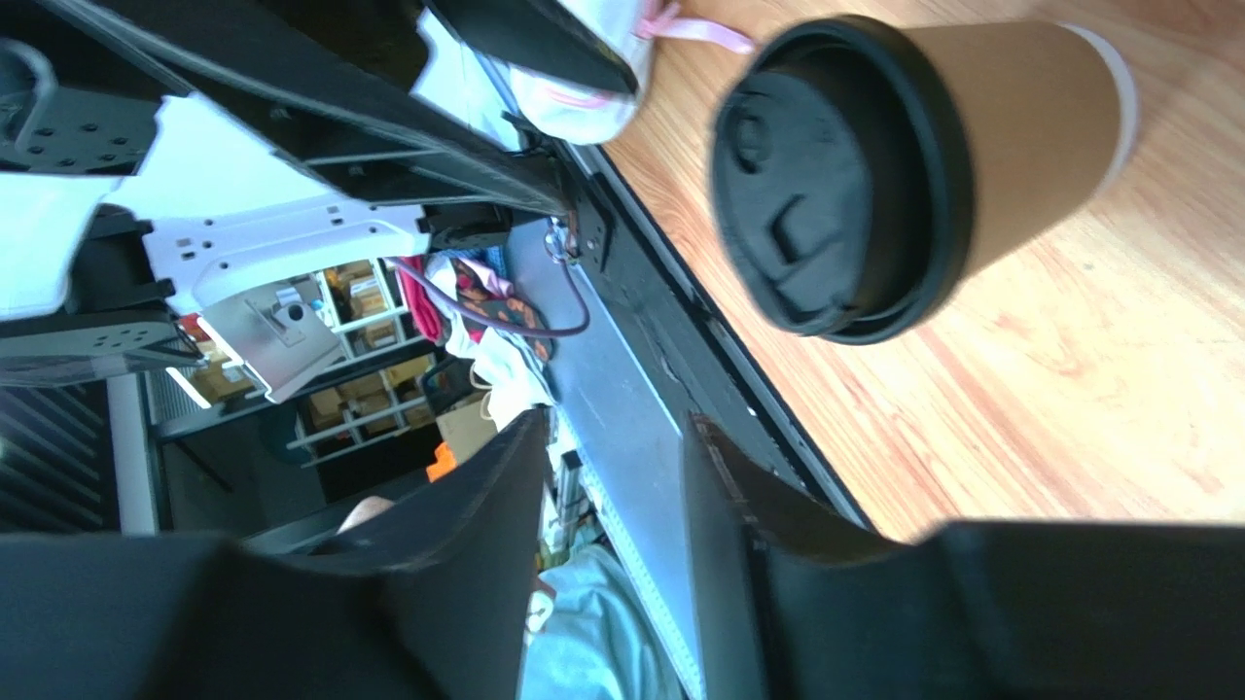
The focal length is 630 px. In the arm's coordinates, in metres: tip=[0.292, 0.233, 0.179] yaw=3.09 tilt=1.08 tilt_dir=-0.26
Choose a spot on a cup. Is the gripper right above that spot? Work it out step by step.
Cup: at (918, 142)
Spot straight below the gripper: (843, 327)
Gap right in the image: about 0.005 m
Gap up in the image: about 0.055 m
Image right, in the arm's axes = (cos(yaw), sin(yaw)) = (cos(3.09), sin(3.09)) = (-0.999, 0.052)
Image up, in the arm's axes = (-sin(yaw), cos(yaw)) = (-0.052, -0.999)
Move = gap right * image right + gap up * image up = 0.005 * (-0.999, 0.052) + 0.055 * (-0.052, -0.999) = (-0.008, -0.055) m
New position = tip + move = (0.292, 0.233) + (-0.008, -0.055) = (0.284, 0.178) m
Length of the move = sqrt((-0.008)^2 + (-0.055)^2) = 0.056 m
Lined up (within 0.02 m)? 0.056 >= 0.02, so no
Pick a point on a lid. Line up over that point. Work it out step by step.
Lid: at (836, 171)
Spot straight below the gripper: (843, 327)
Gap right in the image: about -0.004 m
Gap up in the image: about 0.047 m
Image right, in the arm's axes = (cos(yaw), sin(yaw)) = (cos(3.09), sin(3.09)) = (-0.999, 0.052)
Image up, in the arm's axes = (-sin(yaw), cos(yaw)) = (-0.052, -0.999)
Move = gap right * image right + gap up * image up = -0.004 * (-0.999, 0.052) + 0.047 * (-0.052, -0.999) = (0.002, -0.047) m
New position = tip + move = (0.292, 0.233) + (0.002, -0.047) = (0.294, 0.186) m
Length of the move = sqrt(0.002^2 + (-0.047)^2) = 0.047 m
Lined up to begin with (within 0.02 m)? 0.047 >= 0.02, so no
